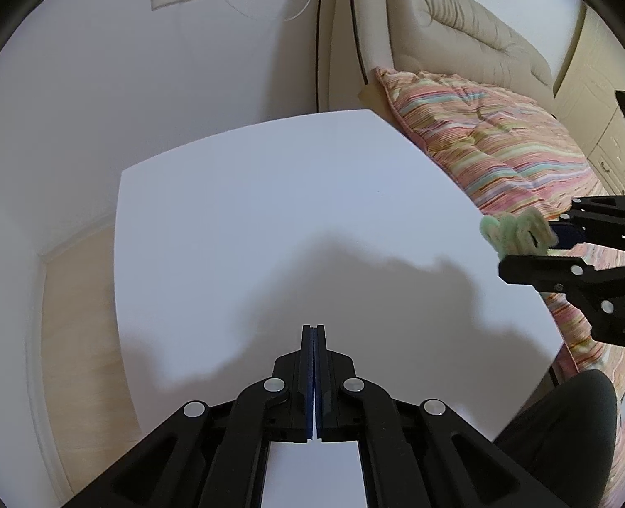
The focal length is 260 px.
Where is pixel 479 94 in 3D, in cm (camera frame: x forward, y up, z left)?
(47.2, 43.4, -43.9)

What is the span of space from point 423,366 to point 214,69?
2.773 feet

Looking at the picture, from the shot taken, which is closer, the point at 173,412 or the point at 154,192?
the point at 173,412

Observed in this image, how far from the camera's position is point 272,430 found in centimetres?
6.2

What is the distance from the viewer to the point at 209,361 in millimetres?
135

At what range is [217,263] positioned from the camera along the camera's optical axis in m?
0.173

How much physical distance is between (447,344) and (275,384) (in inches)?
5.19

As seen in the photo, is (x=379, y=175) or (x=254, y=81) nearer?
(x=379, y=175)

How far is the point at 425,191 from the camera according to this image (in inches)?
9.23

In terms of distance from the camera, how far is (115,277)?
160 mm

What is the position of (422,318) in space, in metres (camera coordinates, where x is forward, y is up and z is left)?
(0.161, -0.043, -0.076)

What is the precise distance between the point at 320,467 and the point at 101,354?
31.15 inches

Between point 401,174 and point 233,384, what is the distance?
241 mm

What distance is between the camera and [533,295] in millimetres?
177

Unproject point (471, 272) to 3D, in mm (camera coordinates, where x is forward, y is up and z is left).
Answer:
(185, -13, -135)

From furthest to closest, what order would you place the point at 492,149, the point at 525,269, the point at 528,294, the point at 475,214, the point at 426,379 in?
the point at 492,149 > the point at 475,214 > the point at 528,294 > the point at 426,379 > the point at 525,269

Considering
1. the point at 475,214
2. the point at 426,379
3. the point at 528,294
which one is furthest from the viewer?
the point at 475,214

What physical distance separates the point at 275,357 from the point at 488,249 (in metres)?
0.210

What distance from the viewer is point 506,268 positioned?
11.0 cm

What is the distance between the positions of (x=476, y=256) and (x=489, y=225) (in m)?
0.087

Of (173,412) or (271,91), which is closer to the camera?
(173,412)

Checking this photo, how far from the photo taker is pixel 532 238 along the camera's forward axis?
9.8cm

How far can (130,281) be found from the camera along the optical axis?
15.9 cm
